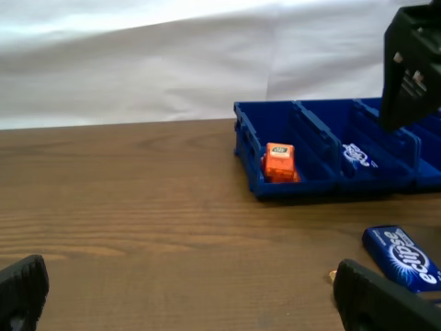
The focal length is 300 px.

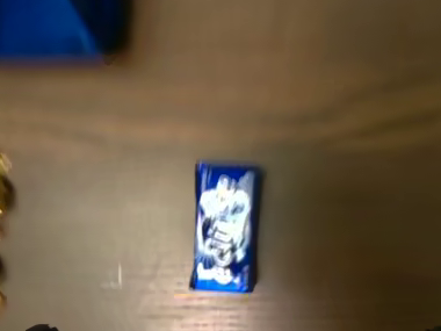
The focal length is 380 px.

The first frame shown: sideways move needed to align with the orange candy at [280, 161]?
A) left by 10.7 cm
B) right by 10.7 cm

B

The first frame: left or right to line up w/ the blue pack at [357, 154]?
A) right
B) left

A

